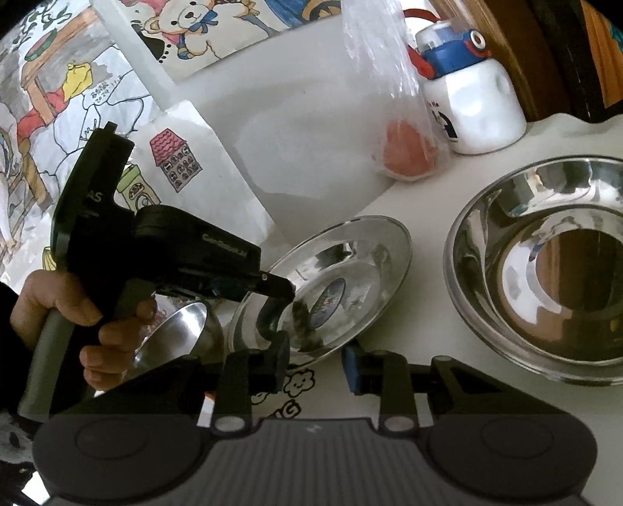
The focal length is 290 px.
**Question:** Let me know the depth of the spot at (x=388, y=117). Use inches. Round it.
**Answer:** around 11 in

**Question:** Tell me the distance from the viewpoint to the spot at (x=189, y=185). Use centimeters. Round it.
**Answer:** around 27 cm

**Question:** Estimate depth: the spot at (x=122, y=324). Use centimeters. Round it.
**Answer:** around 14 cm

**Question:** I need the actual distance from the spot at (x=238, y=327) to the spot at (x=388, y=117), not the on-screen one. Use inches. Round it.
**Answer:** around 10 in

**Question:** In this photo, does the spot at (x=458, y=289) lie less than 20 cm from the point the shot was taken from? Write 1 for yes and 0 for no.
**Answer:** 1

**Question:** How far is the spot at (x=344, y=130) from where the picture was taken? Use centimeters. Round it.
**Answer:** around 31 cm

